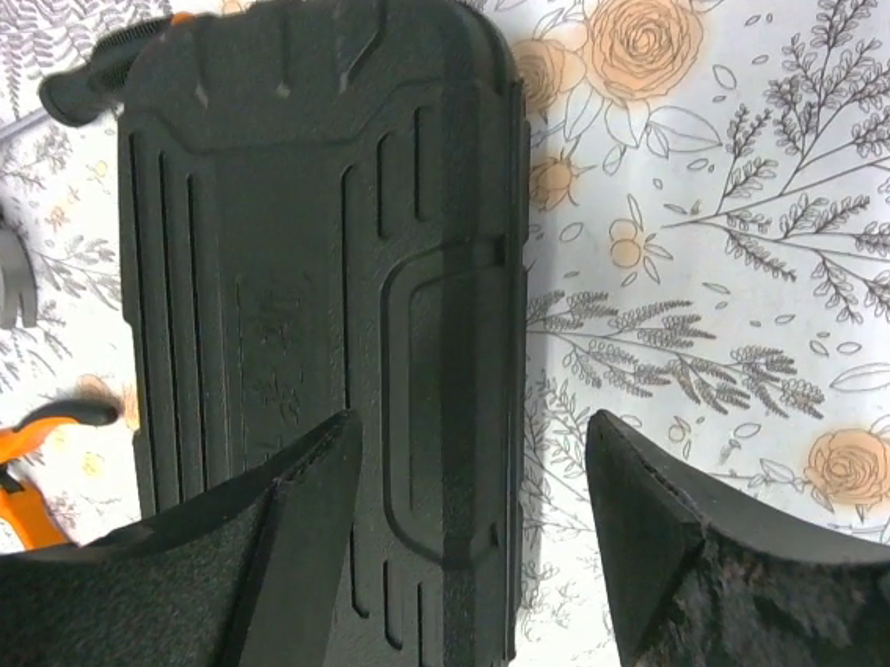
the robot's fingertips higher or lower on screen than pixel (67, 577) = higher
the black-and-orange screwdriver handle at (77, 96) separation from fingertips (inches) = 10.2
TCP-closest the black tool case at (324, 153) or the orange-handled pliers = black tool case
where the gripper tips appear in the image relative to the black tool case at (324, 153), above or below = below
